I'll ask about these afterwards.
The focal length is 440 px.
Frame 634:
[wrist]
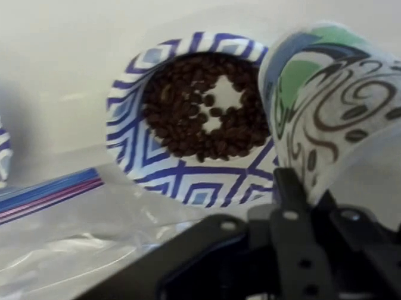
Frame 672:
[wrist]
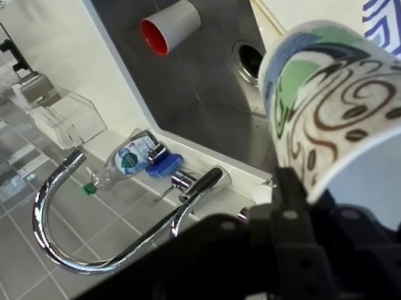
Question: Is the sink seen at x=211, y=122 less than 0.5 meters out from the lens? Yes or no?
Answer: no

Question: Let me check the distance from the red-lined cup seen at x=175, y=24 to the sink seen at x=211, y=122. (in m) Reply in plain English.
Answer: Looks like 0.29 meters.

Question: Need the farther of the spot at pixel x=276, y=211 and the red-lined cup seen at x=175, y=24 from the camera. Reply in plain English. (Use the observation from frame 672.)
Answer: The farther one is the red-lined cup seen at x=175, y=24.

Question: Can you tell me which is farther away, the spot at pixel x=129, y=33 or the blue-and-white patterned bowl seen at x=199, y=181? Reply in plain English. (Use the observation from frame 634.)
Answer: It would be the blue-and-white patterned bowl seen at x=199, y=181.

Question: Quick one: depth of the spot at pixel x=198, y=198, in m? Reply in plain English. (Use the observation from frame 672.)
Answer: I'd say 0.92 meters.

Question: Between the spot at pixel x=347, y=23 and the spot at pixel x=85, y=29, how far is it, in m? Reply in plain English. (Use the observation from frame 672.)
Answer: About 0.80 meters.

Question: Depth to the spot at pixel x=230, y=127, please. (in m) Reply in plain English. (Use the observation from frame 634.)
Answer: Depth: 0.35 meters.

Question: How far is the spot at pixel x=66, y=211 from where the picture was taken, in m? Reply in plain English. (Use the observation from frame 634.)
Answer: I'd estimate 0.36 meters.

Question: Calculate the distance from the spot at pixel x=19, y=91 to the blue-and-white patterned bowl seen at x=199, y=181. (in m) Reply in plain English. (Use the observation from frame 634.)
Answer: About 0.16 meters, straight-line.

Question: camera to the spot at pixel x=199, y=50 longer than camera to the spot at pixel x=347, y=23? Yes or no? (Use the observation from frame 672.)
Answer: yes

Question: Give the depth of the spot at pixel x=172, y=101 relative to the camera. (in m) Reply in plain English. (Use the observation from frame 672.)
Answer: That's 1.19 meters.

